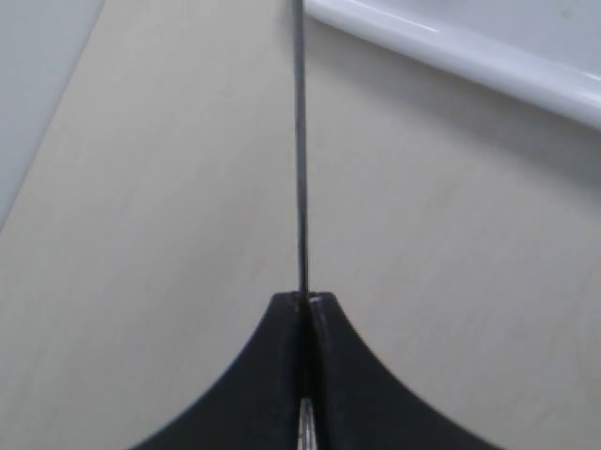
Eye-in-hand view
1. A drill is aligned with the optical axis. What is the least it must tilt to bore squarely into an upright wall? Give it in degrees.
58
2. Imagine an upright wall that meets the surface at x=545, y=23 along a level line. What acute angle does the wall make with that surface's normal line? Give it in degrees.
2
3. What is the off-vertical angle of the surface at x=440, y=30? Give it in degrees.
67
